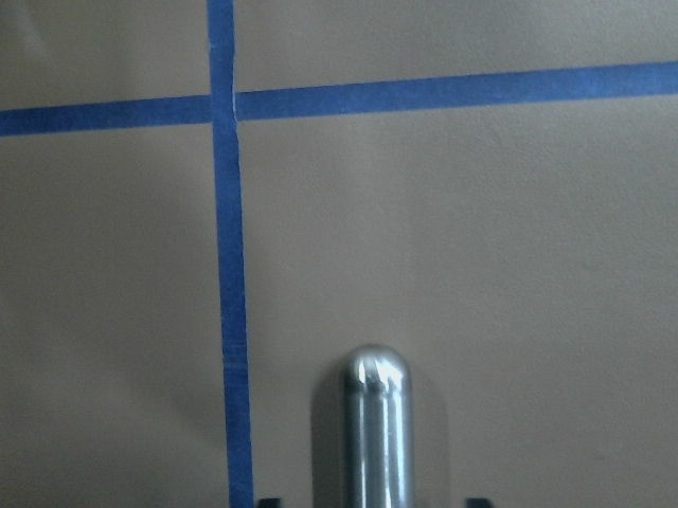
How far away does the spot at pixel (481, 163) sit from the point where this was shot (millimetres)? Roughly is fine. approximately 159 millimetres
From this vantage point, how far off is the spot at pixel (433, 181) (millimetres)? Roughly is fine. approximately 162 millimetres
distance the spot at pixel (308, 191) and the spot at pixel (148, 318)
I need it in millimetres. Roughly is fine. approximately 78 millimetres
